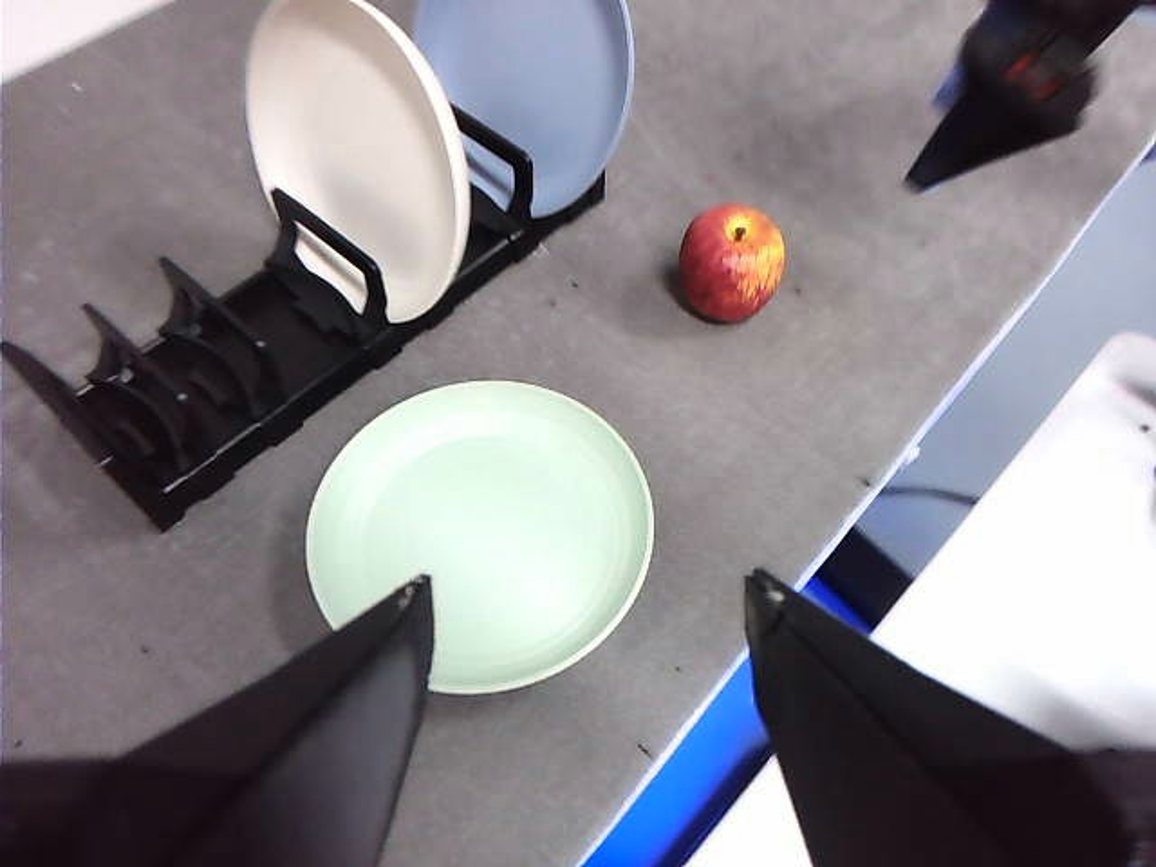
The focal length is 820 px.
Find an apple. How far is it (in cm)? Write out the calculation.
Pixel: (732, 257)
Endpoints: (732, 203), (732, 320)
Size in the image = 320 - 203 = 117 px
Actual size ~ 8.0 cm
Distance from the camera = focal length * actual size / size in the image = 820 * 8.0 / 117 = 56.1 cm
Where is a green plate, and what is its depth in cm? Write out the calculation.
Pixel: (495, 488)
Endpoints: (347, 446), (621, 618)
Size in the image = sqrt((621 - 347)**2 + (618 - 446)**2) = 324 px
Actual size ~ 19.9 cm
Distance from the camera = focal length * actual size / size in the image = 820 * 19.9 / 324 = 50.4 cm
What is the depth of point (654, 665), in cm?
46.2
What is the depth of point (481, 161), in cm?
63.7
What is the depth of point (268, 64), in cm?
53.5
